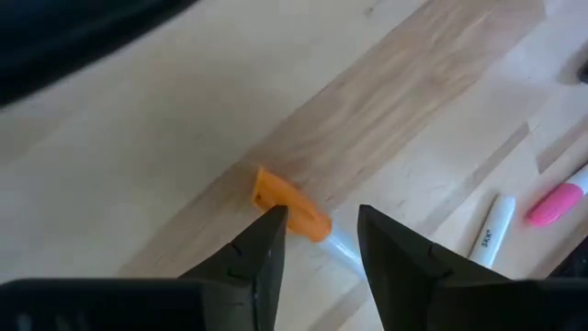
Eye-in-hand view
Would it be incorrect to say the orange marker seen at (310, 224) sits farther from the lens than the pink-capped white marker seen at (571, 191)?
yes

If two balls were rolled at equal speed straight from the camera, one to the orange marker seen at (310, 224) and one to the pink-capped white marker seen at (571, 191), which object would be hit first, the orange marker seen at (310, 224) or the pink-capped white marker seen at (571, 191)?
the orange marker

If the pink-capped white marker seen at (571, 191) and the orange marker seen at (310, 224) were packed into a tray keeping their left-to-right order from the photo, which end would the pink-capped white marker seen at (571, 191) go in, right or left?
right

